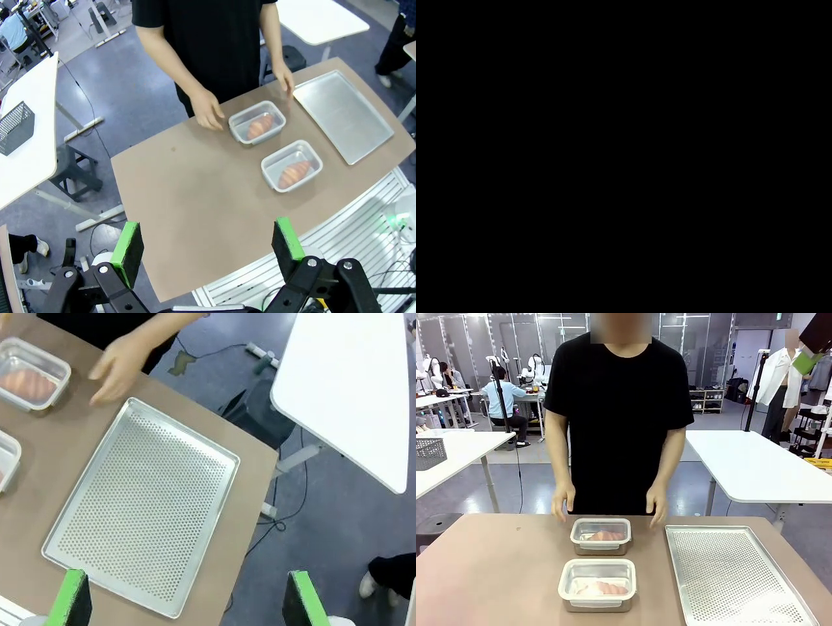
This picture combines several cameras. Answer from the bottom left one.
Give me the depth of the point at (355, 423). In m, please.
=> 1.082 m
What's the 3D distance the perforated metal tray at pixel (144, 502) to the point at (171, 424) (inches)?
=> 7.8 in
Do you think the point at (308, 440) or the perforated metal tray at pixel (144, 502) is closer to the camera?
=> the perforated metal tray at pixel (144, 502)
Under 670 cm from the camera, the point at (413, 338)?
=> yes
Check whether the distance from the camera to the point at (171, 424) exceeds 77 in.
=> no
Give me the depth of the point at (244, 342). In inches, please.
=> 87.7 in
